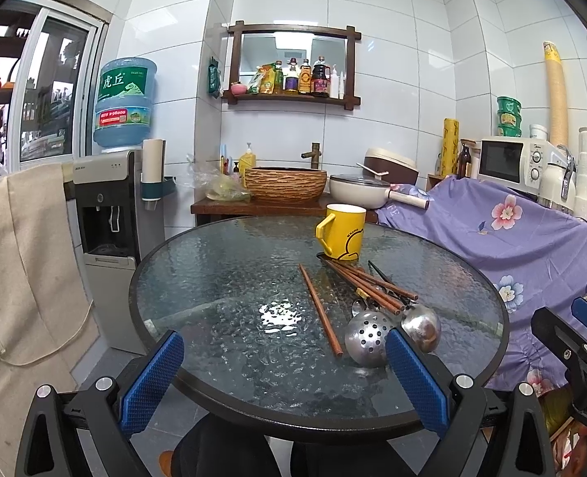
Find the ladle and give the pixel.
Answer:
[420,325]

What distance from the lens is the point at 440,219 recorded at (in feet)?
2.964

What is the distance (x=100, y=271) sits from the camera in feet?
2.760

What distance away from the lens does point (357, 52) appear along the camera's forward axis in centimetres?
118.5

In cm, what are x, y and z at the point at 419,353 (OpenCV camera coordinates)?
(5.0, 4.4, 8.2)

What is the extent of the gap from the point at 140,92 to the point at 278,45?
2.875 feet

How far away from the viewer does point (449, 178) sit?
116.5 centimetres

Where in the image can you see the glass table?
[212, 277]

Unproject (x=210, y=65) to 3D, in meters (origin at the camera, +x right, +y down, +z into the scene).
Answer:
(-0.387, -0.850, 0.964)

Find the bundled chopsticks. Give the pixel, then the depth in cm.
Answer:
(368, 283), 35.5 cm

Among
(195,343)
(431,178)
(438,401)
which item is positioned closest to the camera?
(438,401)

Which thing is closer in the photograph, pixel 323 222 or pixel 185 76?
pixel 323 222

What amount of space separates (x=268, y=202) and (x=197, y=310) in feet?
2.617

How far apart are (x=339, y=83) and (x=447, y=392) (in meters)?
1.474

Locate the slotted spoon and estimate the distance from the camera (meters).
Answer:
(368, 341), 0.241 meters

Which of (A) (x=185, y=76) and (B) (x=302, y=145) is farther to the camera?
(B) (x=302, y=145)

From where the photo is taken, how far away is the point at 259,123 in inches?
52.36

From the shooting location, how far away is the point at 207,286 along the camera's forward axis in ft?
1.256

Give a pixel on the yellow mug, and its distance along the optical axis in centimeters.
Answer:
(342, 237), 50.5 centimeters

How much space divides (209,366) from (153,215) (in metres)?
0.930

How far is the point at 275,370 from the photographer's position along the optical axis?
23.2 centimetres

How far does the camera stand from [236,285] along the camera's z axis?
1.305 feet

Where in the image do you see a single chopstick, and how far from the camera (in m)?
(320, 311), 0.333 m
